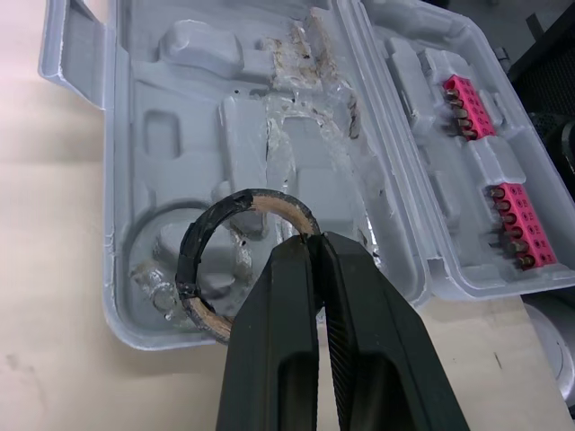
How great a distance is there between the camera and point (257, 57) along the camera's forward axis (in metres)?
0.169

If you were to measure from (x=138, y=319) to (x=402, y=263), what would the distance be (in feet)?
0.345

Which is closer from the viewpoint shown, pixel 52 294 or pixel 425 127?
pixel 52 294

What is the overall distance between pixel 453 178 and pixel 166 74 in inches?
6.27

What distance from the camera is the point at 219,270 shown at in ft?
0.412

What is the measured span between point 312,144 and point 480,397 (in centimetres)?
13.7

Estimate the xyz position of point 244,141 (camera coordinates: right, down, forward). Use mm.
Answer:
(-16, -30, 143)

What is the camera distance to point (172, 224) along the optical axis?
126 millimetres

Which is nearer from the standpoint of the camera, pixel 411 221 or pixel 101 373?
pixel 101 373

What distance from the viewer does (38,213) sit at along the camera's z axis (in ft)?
0.409

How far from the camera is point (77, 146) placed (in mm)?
137

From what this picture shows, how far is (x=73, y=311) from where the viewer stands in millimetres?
116

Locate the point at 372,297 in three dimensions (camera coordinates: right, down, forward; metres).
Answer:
(0.017, 0.016, 0.070)

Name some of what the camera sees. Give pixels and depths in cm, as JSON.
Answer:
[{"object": "tape roll", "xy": [192, 253], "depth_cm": 9.7}]

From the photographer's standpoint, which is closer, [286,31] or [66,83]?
[66,83]

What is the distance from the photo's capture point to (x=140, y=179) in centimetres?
13.0

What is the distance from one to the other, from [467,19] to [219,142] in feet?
0.740

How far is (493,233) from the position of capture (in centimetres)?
19.2
